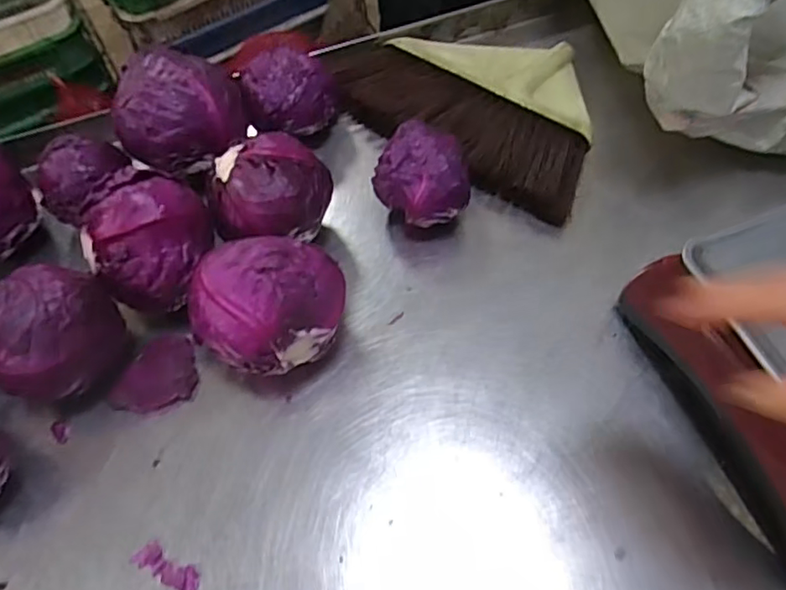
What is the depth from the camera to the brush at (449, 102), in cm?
65.1
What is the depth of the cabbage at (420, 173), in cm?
57.2
